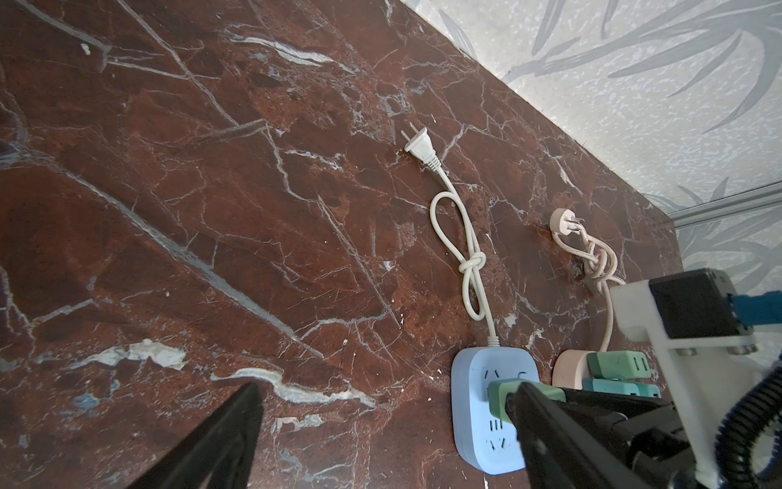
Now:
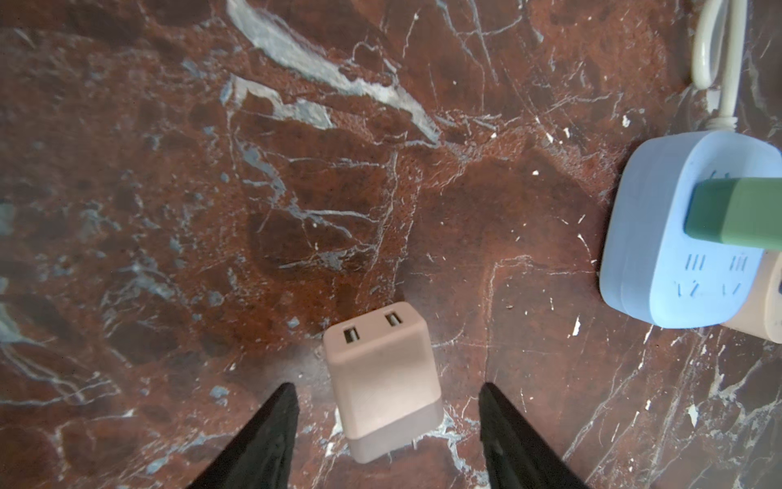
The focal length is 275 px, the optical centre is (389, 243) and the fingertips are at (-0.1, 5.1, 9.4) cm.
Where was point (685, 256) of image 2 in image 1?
[488, 422]
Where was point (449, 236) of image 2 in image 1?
[391, 456]
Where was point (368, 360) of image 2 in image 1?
out of view
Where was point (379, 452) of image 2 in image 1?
out of view
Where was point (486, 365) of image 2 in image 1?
out of view
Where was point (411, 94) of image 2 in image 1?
[358, 389]
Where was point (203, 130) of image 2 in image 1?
[262, 451]
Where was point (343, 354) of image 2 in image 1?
out of view
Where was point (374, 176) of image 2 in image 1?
[345, 439]
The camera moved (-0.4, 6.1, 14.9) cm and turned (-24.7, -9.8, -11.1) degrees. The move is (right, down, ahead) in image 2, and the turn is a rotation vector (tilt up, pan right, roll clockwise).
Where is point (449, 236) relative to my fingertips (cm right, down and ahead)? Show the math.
In image 1: (391, 456)
Lens distortion: small, but non-square pixels can throw off triangulation
Estimated depth ~ 13.0 cm
Right of the camera = (x - centre x) * depth / focal length = (449 - 389) * 13.0 / 275 = 2.8 cm
Down from the camera = (y - centre y) * depth / focal length = (236 - 243) * 13.0 / 275 = -0.3 cm
From the fingertips = (right, down, depth) - fingertips = (2.8, -0.3, 13.0) - (-0.1, 5.1, 9.4) = (2.9, -5.4, 3.6) cm
Between the fingers? no
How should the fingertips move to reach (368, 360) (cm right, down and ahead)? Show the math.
In image 1: out of view, so can't triangulate
Estimated depth ~ 9.9 cm
Right of the camera ~ -0.8 cm
Down from the camera ~ 3.9 cm
From the fingertips = (right, down, depth) - fingertips = (-0.8, 3.9, 9.9) - (-0.1, 5.1, 9.4) = (-0.7, -1.2, 0.5) cm
Between the fingers? maybe
